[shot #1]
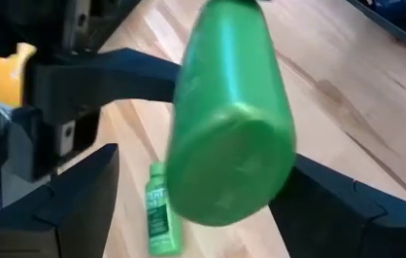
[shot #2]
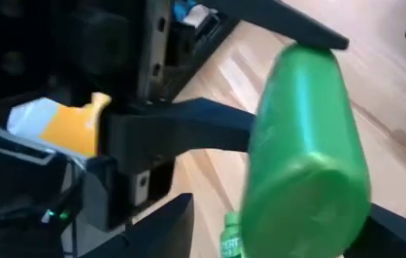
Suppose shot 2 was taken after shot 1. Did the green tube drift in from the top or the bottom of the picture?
the top

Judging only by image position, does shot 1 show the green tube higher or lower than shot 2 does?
higher

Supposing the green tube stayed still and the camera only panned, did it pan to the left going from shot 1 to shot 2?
yes

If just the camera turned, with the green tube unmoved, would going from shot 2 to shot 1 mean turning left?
no

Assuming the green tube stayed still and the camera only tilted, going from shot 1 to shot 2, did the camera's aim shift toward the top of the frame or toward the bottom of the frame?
toward the top of the frame

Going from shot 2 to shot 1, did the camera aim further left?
no

